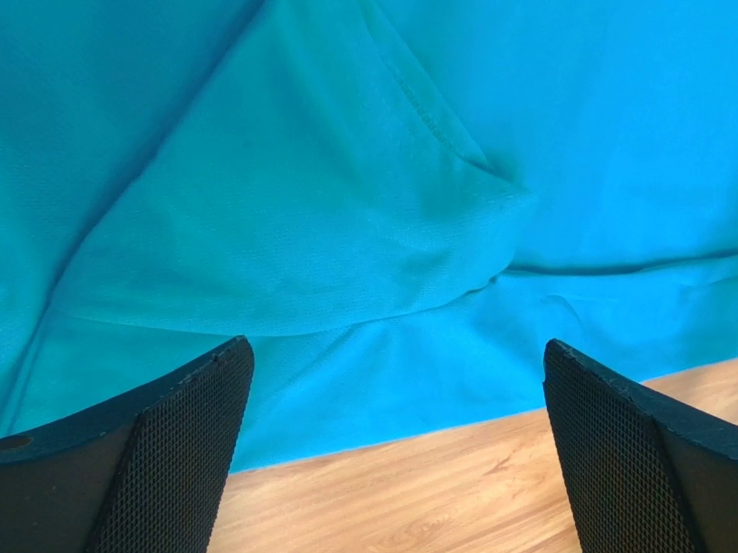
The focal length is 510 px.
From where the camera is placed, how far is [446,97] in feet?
0.673

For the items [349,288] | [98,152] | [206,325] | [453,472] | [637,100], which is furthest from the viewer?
[453,472]

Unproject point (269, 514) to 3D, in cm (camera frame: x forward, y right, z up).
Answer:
(26.8, -5.2, -12.6)

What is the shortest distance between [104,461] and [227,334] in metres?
0.131

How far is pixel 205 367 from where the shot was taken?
11.6 centimetres

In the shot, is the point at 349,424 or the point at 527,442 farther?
the point at 527,442

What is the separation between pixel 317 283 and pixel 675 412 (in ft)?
0.491

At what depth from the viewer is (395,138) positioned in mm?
203

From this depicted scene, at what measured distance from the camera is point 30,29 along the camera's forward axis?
0.139 meters

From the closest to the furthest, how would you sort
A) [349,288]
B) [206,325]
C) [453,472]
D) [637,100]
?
[206,325]
[349,288]
[637,100]
[453,472]

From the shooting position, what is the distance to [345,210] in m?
0.206

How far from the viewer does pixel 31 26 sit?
13.9 cm

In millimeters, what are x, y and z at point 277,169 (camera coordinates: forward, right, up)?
(186, -33, 39)

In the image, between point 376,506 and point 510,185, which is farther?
point 376,506

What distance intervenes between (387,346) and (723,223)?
281 millimetres

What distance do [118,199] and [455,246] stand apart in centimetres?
14.0

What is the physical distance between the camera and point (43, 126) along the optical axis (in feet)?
0.490

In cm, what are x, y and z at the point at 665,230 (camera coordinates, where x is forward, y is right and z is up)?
(32.3, 19.7, 3.1)

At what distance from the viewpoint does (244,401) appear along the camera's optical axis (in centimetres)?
14.1

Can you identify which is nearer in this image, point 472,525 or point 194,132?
point 194,132

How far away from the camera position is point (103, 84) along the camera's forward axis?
0.498 feet

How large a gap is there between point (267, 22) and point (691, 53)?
0.229 metres

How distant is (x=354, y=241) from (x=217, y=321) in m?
0.064
